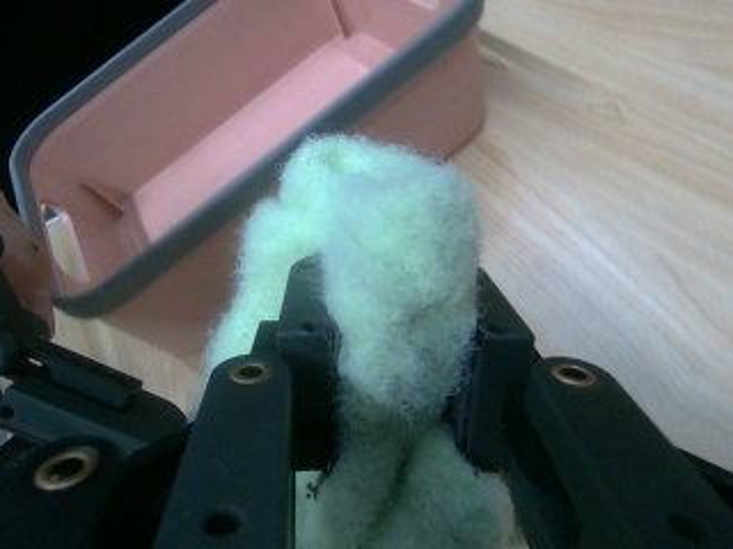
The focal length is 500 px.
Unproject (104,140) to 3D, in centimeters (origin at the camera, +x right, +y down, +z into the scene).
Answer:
(-19.1, -9.7, 34.8)

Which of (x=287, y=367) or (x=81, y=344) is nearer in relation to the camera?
(x=287, y=367)

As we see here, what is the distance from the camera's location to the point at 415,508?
83mm

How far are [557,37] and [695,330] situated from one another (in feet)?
0.680

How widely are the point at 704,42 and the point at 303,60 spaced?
0.264 meters

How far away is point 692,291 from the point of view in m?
0.221

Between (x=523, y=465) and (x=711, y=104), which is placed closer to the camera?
(x=523, y=465)

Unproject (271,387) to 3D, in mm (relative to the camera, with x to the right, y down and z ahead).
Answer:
(-13, 15, 67)

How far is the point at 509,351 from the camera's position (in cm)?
7.7

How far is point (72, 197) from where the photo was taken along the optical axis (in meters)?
0.336

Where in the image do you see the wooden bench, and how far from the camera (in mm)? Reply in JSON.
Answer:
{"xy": [653, 207], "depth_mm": 246}

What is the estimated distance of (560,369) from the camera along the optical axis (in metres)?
0.074

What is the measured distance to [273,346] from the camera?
8.1 centimetres

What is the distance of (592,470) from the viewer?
0.055 meters

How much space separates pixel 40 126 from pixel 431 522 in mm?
363

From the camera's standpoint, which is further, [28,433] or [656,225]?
[656,225]

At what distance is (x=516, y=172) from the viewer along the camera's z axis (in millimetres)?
282

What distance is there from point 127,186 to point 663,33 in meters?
0.374
